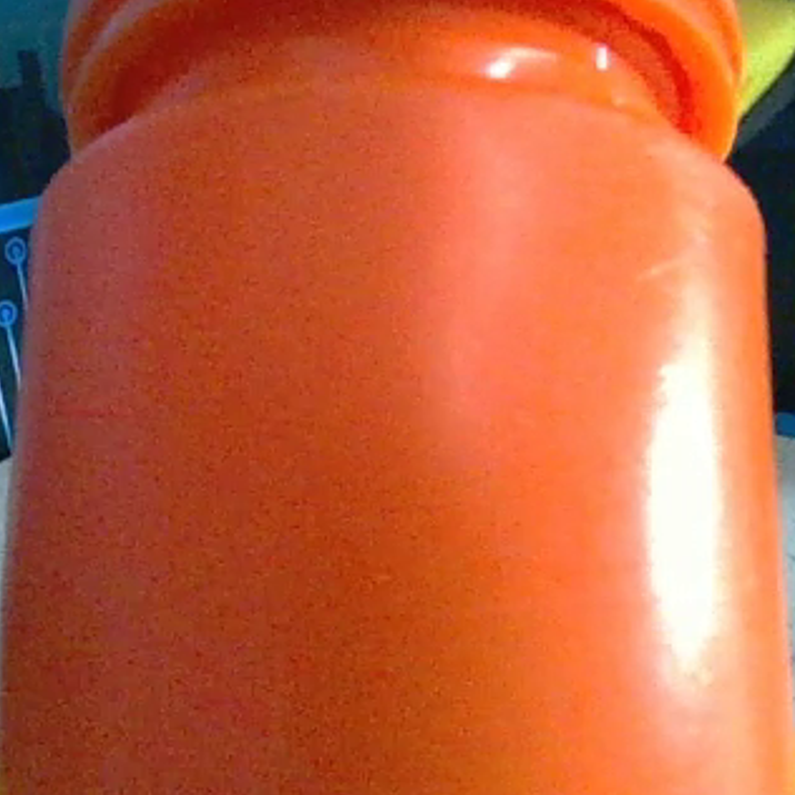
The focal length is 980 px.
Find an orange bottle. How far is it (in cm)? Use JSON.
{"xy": [396, 690], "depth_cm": 4.8}
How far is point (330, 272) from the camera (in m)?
0.05
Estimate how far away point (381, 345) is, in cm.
5.1
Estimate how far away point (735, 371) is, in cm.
6.0
